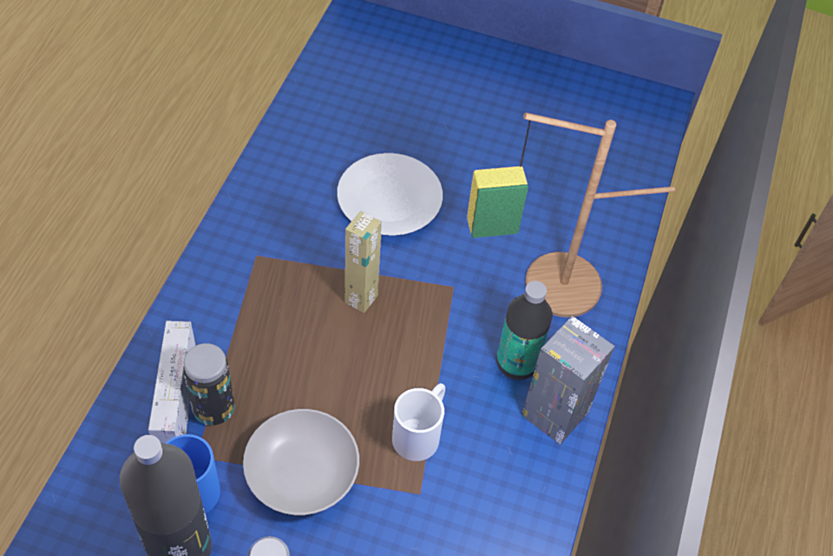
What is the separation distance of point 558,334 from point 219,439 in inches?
20.52

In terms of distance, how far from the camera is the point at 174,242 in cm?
293.1

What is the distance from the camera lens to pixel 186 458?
52.09 inches

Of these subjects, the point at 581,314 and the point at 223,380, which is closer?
the point at 223,380

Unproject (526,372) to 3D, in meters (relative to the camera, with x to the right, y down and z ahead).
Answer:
(0.169, 0.145, 1.672)

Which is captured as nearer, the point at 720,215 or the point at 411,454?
the point at 411,454

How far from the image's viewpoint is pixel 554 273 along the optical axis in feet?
5.89

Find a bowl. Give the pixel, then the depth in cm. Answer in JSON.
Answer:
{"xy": [301, 461], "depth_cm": 158.4}

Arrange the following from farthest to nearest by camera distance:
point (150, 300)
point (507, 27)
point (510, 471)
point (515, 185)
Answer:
1. point (150, 300)
2. point (507, 27)
3. point (510, 471)
4. point (515, 185)

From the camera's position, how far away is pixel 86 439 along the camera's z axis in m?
1.59

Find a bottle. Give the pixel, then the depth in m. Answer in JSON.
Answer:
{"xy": [165, 499], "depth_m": 1.287}

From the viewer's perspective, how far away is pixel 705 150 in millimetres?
3239

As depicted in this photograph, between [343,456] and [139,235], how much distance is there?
1.55 m

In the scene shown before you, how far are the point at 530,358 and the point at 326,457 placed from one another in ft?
1.11

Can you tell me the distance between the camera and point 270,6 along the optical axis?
349.0cm

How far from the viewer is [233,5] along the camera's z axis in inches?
137.12

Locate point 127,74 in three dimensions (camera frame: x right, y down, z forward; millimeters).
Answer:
(-875, -615, 3281)

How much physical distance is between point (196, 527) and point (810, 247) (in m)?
1.76

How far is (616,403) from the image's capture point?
2.70 metres
